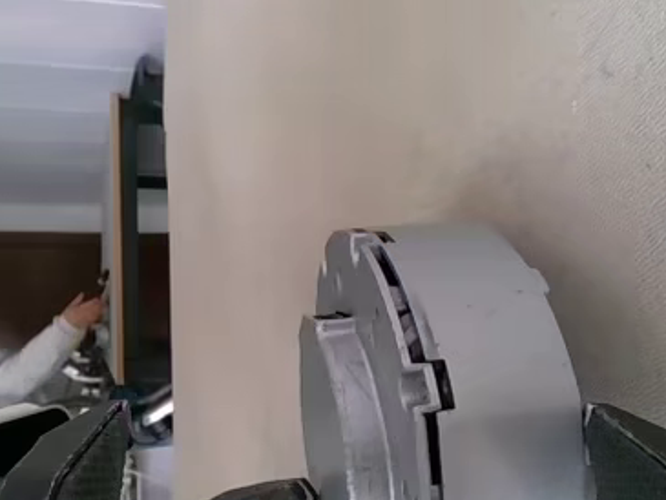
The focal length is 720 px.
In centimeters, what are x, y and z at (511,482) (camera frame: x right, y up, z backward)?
(2.4, -3.1, -9.6)

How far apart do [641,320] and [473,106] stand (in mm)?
72

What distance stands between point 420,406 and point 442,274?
23 millimetres

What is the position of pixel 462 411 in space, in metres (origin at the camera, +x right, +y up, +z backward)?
(0.017, -0.022, -0.098)

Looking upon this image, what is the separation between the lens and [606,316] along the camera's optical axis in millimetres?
131

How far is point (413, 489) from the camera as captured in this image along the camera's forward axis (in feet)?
0.339

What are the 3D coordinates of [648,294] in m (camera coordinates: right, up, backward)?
(0.052, -0.008, -0.123)

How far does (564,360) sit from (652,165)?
4.1cm

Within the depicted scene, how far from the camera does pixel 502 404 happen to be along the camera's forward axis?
9.9cm

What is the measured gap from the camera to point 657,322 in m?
0.120

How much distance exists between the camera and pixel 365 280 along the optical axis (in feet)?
0.396

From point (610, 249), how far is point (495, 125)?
4.7 centimetres

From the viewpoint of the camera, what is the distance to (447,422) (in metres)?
0.097

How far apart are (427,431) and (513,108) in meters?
0.087

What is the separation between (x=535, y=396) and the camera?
9.9 cm

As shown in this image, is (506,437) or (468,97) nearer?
(506,437)

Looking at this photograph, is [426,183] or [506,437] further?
[426,183]

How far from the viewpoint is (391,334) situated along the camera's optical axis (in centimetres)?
10.8

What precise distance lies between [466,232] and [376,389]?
3.1 centimetres

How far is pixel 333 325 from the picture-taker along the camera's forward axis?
130mm
